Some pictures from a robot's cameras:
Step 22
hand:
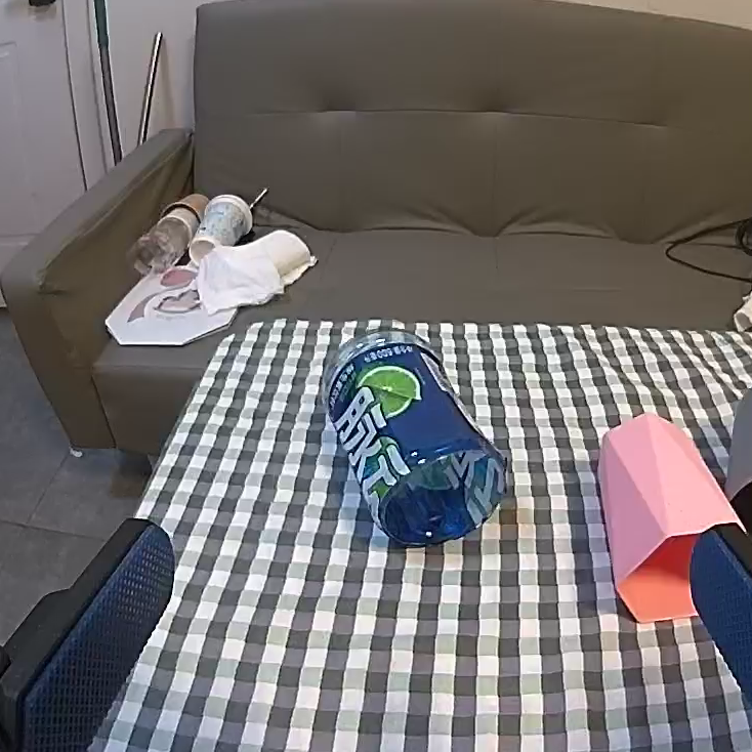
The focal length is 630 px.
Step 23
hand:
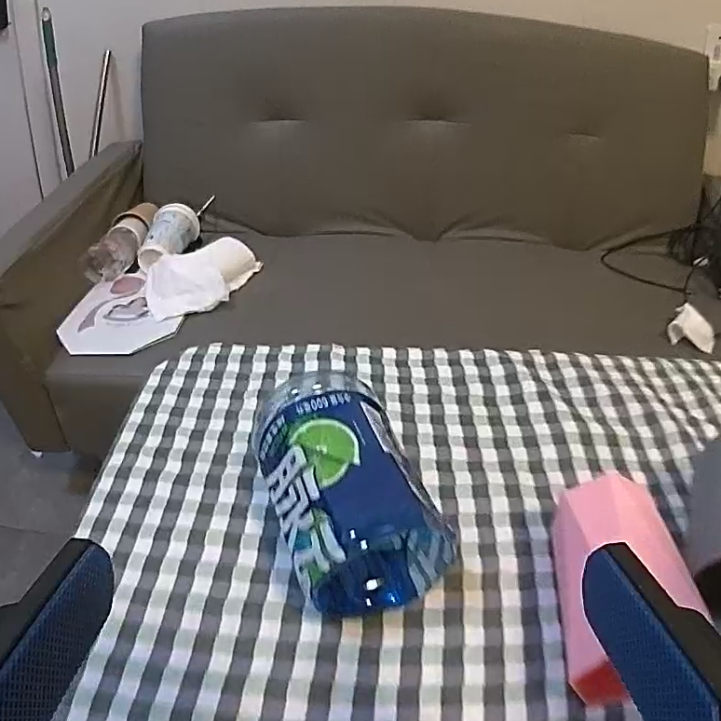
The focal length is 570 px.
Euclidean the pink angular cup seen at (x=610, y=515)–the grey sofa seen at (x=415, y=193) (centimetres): 92.5
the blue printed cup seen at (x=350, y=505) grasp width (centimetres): 6.6
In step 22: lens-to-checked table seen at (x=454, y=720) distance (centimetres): 22.7
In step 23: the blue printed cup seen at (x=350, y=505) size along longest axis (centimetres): 12.3
